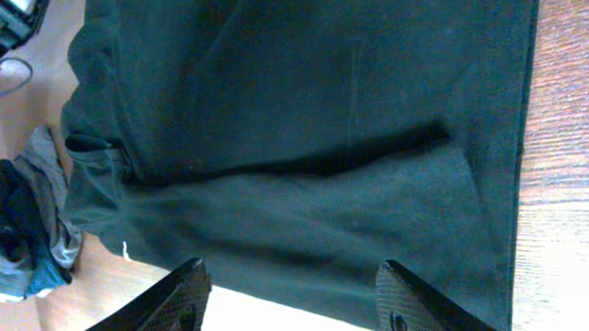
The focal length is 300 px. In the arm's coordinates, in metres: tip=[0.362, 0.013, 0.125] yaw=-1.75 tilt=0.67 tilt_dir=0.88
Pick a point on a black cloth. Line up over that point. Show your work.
Black cloth: pixel (293, 130)
Going straight down, the gripper lands at: (402, 199)
Offset right in the picture ≈ -0.092 m
Offset up in the picture ≈ 0.045 m
Picture right, in the arm's axes = (cos(yaw), sin(yaw)) = (cos(-1.75), sin(-1.75)) = (-0.178, -0.984)
Picture up, in the arm's axes = (-sin(yaw), cos(yaw)) = (0.984, -0.178)
Move = offset right × picture right + offset up × picture up = -0.092 × (-0.178, -0.984) + 0.045 × (0.984, -0.178) = (0.061, 0.083) m
Target = tip + move = (0.362, 0.013) + (0.061, 0.083) = (0.423, 0.096) m
Distance to move = √(0.061² + 0.083²) = 0.103 m
Lined up before moving (within 0.02 m)? 0.103 ≥ 0.02, so no
